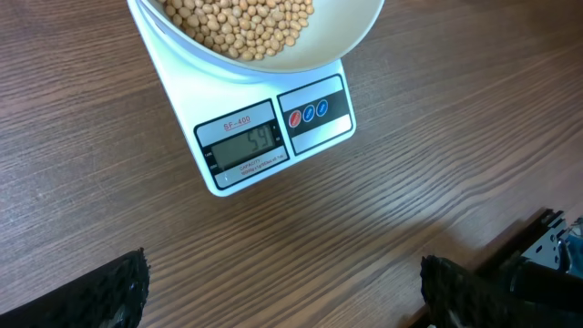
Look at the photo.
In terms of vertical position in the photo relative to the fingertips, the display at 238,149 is further up.
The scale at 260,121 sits 16.5 centimetres from the gripper's fingertips.
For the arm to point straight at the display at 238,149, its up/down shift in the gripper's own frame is 2.2 centimetres down.
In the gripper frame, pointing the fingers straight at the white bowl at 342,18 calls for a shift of 3.6 centimetres to the right and 7.4 centimetres up.
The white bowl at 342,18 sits 17.8 centimetres from the gripper's fingertips.
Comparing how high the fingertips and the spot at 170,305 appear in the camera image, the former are higher.
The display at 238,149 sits 15.6 centimetres from the gripper's fingertips.
